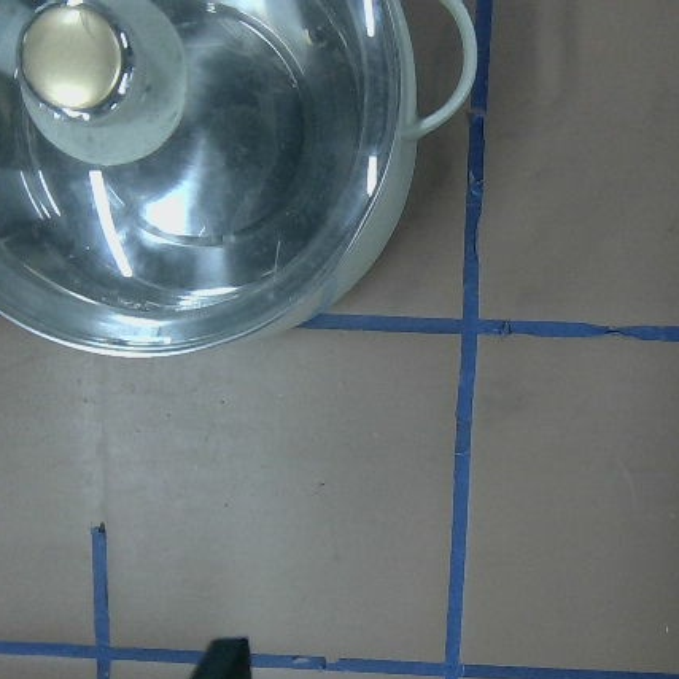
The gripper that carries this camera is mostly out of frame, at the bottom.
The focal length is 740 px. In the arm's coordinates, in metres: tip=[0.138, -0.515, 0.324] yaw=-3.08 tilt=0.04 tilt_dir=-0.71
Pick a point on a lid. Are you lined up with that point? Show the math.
Lid: at (118, 218)
Spot straight below the gripper: (450, 427)
Offset right in the image: about -0.184 m
Offset up in the image: about 0.131 m
Image right, in the arm's axes = (cos(yaw), sin(yaw)) = (cos(-3.08), sin(-3.08)) = (-0.998, -0.062)
Image up, in the arm's axes = (-sin(yaw), cos(yaw)) = (0.062, -0.998)
Move = offset right * image right + offset up * image up = -0.184 * (-0.998, -0.062) + 0.131 * (0.062, -0.998) = (0.192, -0.119) m
New position = tip + move = (0.138, -0.515) + (0.192, -0.119) = (0.330, -0.634) m
Length of the move = sqrt(0.192^2 + (-0.119)^2) = 0.226 m
Lined up (within 0.02 m)? 0.226 >= 0.02, so no
